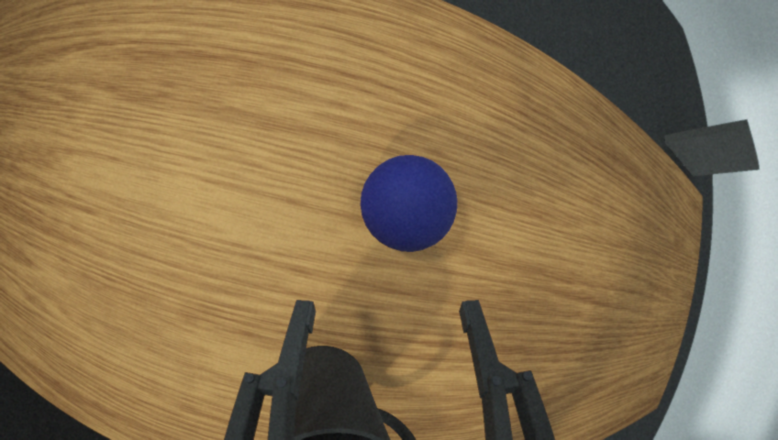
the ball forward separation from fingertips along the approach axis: 1.9 in
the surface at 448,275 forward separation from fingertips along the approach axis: 3.0 in
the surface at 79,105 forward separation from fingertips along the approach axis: 4.1 in
